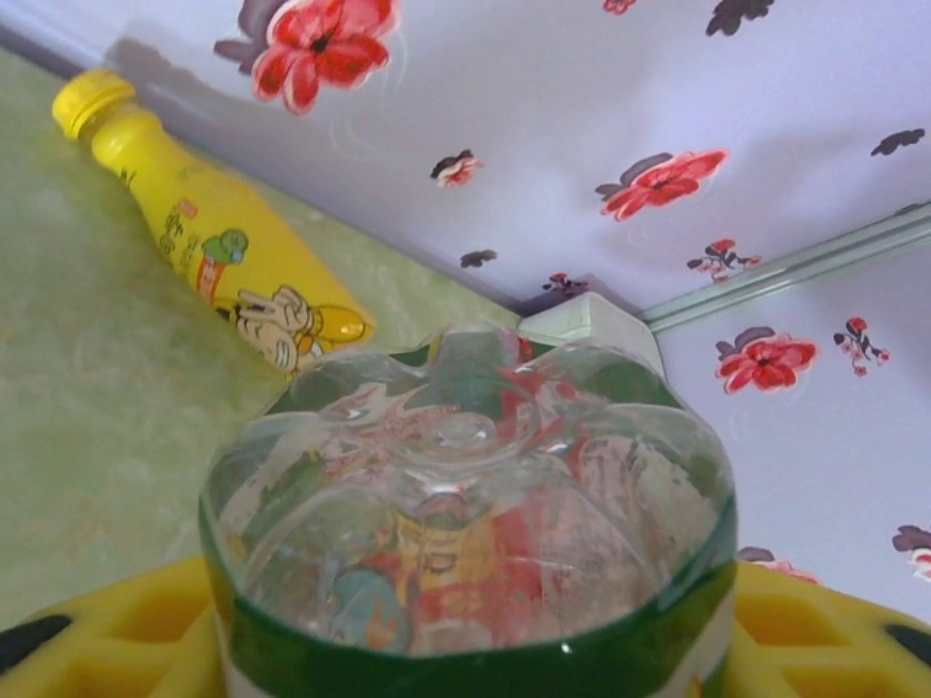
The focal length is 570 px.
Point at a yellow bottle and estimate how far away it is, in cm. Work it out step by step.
Position in the image: (214, 229)
Opposite edges: (168, 258), (246, 184)
Size in the image = sqrt((246 - 168)^2 + (258 - 184)^2) = 108 px
Real size ≈ 6.3 cm
Depth = focal length * real size / size in the image = 570 * 6.3 / 108 = 33.2 cm
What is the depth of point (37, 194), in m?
0.30
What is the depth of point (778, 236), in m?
0.67
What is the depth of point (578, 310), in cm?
63.9
